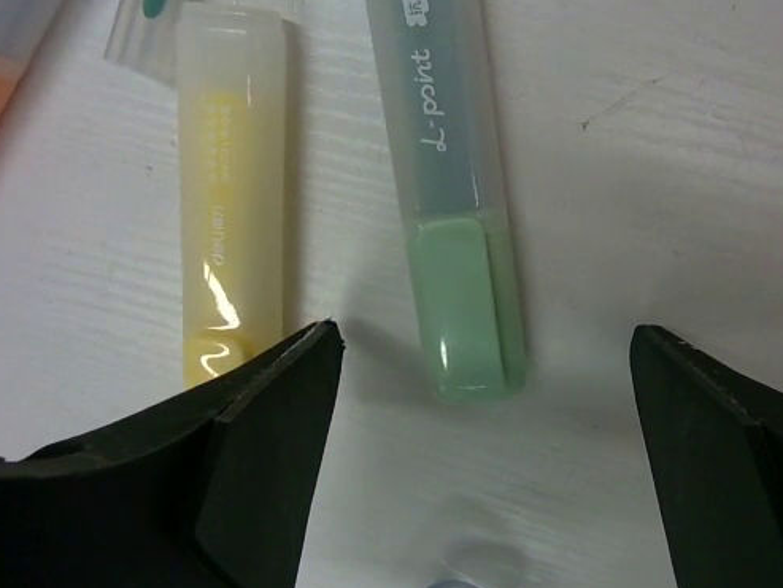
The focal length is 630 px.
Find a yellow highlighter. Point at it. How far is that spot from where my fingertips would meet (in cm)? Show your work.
Where the fingertips would meet: at (482, 338), depth ~ 14.9 cm
Yellow highlighter: at (231, 46), depth ~ 13.8 cm
Ahead = object depth - fingertip depth = 13.8 - 14.9 = -1.1 cm
Right of the fingertips ~ -5.6 cm
Down from the fingertips ~ -6.6 cm
Distance = sqrt(ahead**2 + right**2 + down**2) = sqrt((-1.1)**2 + (-5.6)**2 + (-6.6)**2) = 8.7 cm
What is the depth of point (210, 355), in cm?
14.5
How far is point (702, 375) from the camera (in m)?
0.106
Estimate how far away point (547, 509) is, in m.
0.163
